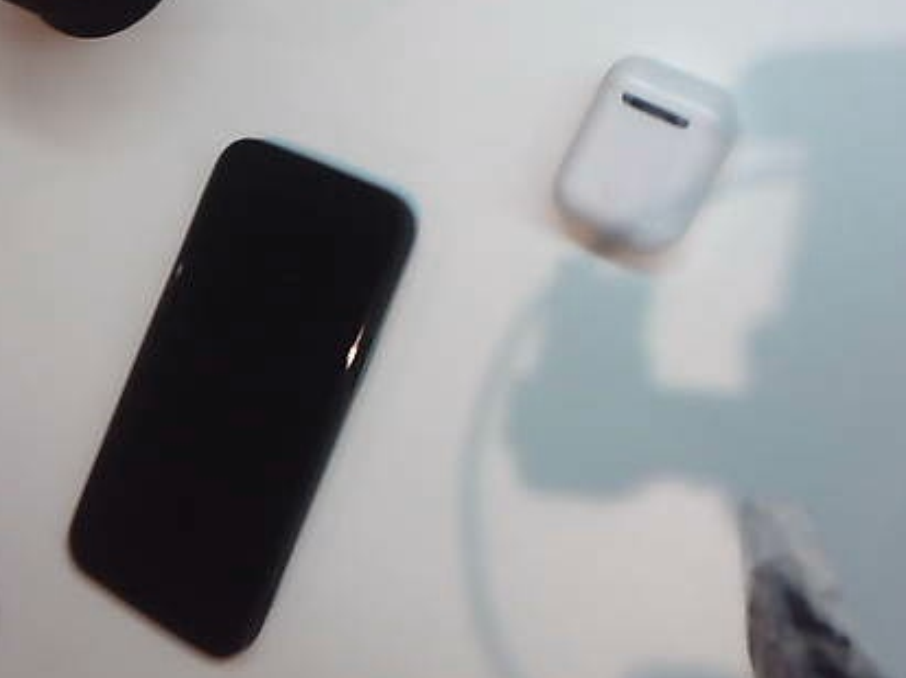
Relative to my gripper, is the case seen at (642, 154) on the left or the right?
Answer:
right
Robot self-check: advance 450 millimeters in gripper direction; still short of the case seen at (642, 154)?
Answer:
no
